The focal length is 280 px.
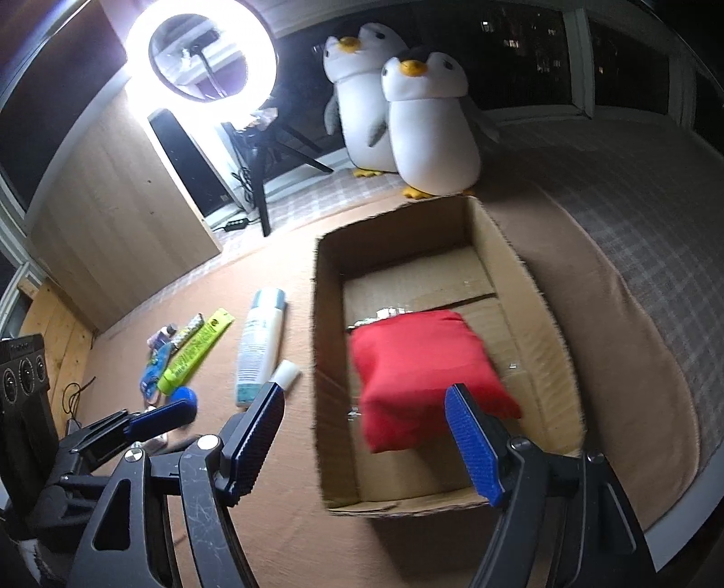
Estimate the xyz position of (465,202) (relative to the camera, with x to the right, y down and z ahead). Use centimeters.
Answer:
(10.7, -11.5, 26.0)

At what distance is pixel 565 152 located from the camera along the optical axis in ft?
1.152

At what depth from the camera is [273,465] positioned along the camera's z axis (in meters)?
0.234

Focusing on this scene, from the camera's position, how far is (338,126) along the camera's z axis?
17.00 inches

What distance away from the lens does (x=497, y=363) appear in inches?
8.58

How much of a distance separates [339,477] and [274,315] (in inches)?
7.75

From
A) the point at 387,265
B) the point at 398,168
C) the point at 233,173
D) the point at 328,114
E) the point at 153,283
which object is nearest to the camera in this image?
the point at 387,265

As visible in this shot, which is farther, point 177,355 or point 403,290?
point 177,355

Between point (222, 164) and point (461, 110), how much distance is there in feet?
1.476

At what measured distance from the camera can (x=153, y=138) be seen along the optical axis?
31.7 centimetres

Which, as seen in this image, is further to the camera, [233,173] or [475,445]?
[233,173]

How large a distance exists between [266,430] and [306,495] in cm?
16.9

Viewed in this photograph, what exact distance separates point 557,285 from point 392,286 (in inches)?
7.11

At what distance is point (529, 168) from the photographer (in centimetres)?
35.1

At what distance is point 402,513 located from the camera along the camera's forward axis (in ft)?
0.426

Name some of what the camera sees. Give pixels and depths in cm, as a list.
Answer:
- cardboard box (534, 290): 17.8 cm
- red cushion (421, 367): 18.4 cm

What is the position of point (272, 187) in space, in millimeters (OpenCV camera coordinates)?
(-203, -281, 554)

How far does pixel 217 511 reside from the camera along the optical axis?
0.155 ft
